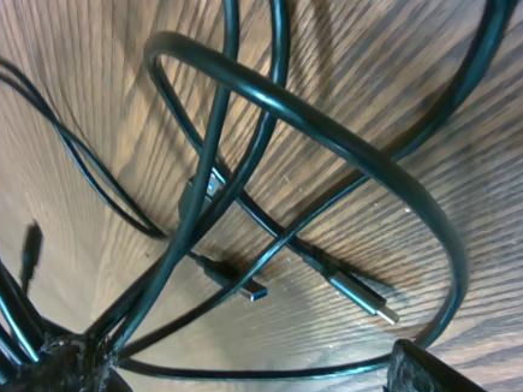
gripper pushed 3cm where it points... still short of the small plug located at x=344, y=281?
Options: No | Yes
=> Yes
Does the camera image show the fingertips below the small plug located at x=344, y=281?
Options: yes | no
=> yes
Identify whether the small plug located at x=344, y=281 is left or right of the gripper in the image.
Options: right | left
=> right
